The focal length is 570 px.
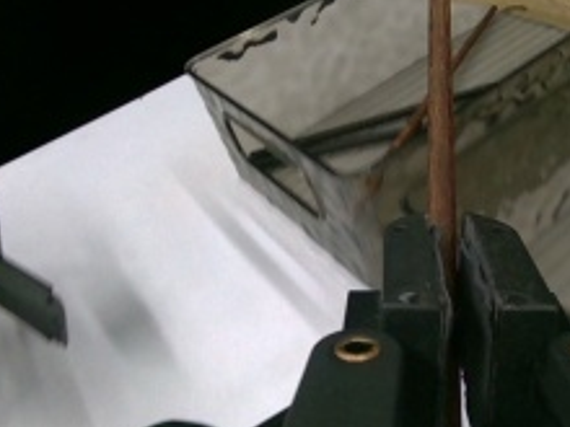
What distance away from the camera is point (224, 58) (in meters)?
0.33

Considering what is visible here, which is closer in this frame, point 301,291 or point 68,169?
point 301,291

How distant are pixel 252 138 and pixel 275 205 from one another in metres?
0.05

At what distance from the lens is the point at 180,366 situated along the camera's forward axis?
0.27 metres

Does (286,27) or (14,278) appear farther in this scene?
(286,27)

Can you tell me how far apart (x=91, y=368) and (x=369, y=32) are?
0.25 meters

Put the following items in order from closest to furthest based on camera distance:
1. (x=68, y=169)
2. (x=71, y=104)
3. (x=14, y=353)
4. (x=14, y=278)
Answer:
(x=14, y=278)
(x=14, y=353)
(x=68, y=169)
(x=71, y=104)

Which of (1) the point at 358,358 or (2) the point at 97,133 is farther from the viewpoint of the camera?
(2) the point at 97,133

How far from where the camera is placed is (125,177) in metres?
0.40

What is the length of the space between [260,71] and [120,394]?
18.9 cm

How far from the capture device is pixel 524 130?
0.21 m

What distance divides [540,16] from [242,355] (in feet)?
1.06

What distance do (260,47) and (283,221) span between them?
10.2 centimetres

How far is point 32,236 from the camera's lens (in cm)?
38.0

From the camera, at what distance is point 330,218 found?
24.9 cm

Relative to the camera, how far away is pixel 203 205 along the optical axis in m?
0.35

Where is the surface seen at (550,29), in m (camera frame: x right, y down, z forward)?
(0.188, -0.132, 0.375)

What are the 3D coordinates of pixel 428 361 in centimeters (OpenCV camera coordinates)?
(1.9, 1.9, 7.1)

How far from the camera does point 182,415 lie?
0.25 meters

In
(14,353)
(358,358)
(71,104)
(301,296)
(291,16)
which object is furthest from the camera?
(71,104)

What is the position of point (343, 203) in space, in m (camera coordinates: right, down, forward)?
(0.023, -0.004, 0.221)

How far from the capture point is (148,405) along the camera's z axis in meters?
0.26
